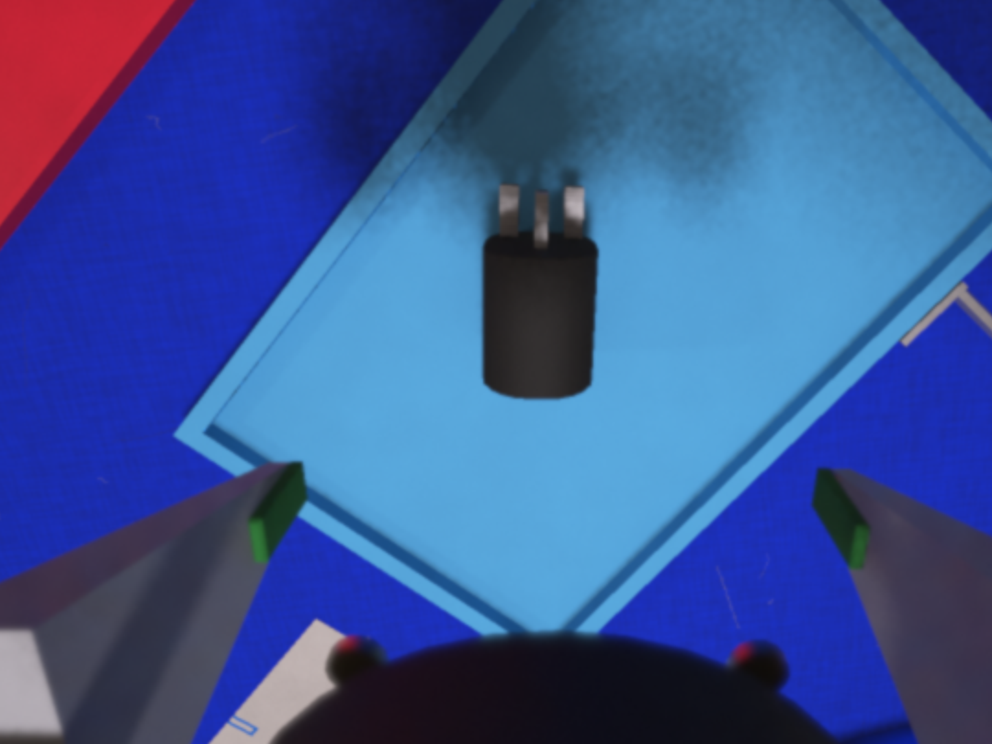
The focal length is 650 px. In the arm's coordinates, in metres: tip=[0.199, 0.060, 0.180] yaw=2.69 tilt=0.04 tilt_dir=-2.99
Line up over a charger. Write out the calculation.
Charger: pixel (539, 302)
Going straight down, the gripper lands at: (552, 332)
Gap right in the picture ≈ -0.004 m
Gap up in the picture ≈ 0.010 m
Picture right, in the arm's axes = (cos(yaw), sin(yaw)) = (cos(2.69), sin(2.69)) = (-0.900, 0.436)
Picture up, in the arm's axes = (-sin(yaw), cos(yaw)) = (-0.436, -0.900)
Move = gap right * picture right + gap up * picture up = -0.004 * (-0.900, 0.436) + 0.010 * (-0.436, -0.900) = (-0.001, -0.011) m
Target = tip + move = (0.199, 0.060) + (-0.001, -0.011) = (0.198, 0.049) m
Distance to move = sqrt((-0.001)^2 + (-0.011)^2) = 0.011 m
Lined up already (within 0.02 m)? 0.011 < 0.02, so yes
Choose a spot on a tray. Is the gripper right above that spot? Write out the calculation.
Tray: pixel (704, 215)
Going straight down, the gripper lands at: (552, 332)
Gap right in the picture ≈ 0.055 m
Gap up in the picture ≈ 0.030 m
Picture right, in the arm's axes = (cos(yaw), sin(yaw)) = (cos(2.69), sin(2.69)) = (-0.900, 0.436)
Picture up, in the arm's axes = (-sin(yaw), cos(yaw)) = (-0.436, -0.900)
Move = gap right * picture right + gap up * picture up = 0.055 * (-0.900, 0.436) + 0.030 * (-0.436, -0.900) = (-0.063, -0.003) m
Target = tip + move = (0.199, 0.060) + (-0.063, -0.003) = (0.136, 0.057) m
Distance to move = sqrt((-0.063)^2 + (-0.003)^2) = 0.063 m
Lined up (within 0.02 m)? 0.063 >= 0.02, so no
